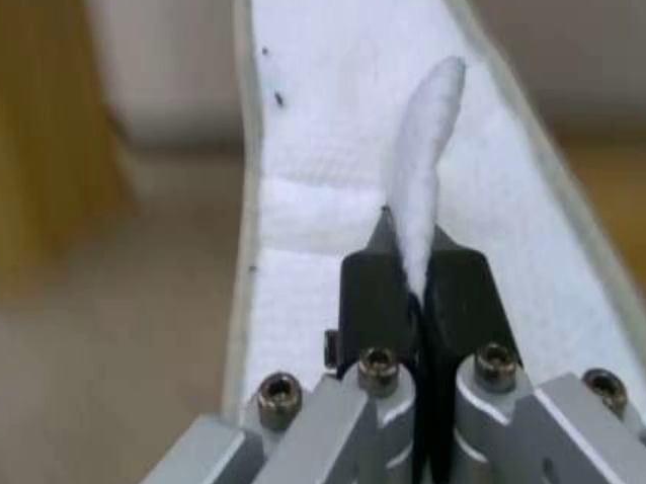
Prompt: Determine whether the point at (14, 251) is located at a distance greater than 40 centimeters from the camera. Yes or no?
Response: yes

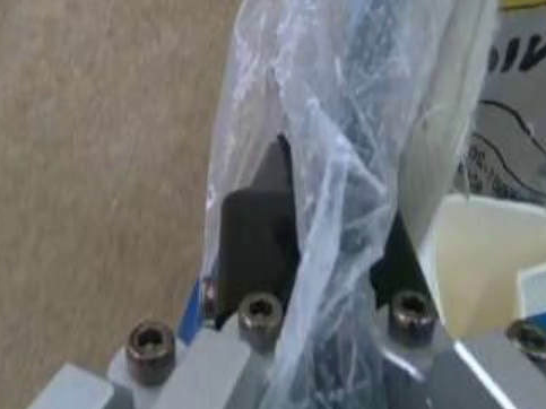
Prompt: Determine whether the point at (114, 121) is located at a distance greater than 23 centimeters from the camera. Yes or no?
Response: yes

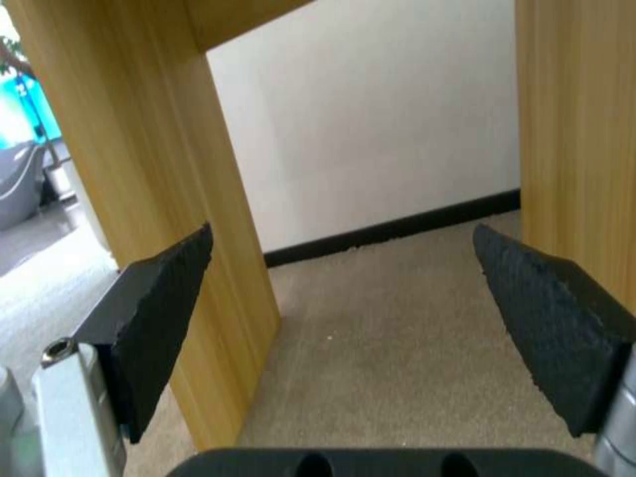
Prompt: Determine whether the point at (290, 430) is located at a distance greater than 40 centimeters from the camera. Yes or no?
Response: yes

